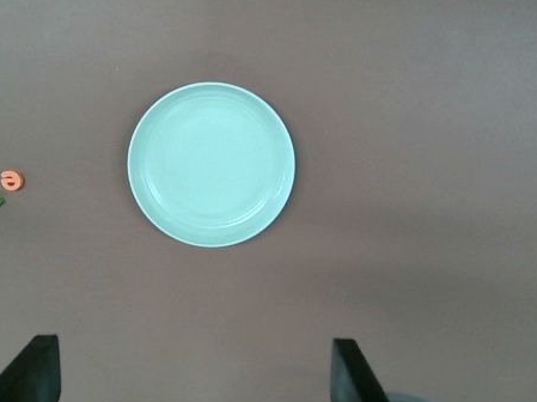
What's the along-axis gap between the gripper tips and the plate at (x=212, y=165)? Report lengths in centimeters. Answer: 41.2 centimeters
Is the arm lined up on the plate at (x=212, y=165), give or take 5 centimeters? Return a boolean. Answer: True
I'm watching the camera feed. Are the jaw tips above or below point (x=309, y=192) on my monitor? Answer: Below
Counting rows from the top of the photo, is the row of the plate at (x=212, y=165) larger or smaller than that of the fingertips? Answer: Smaller
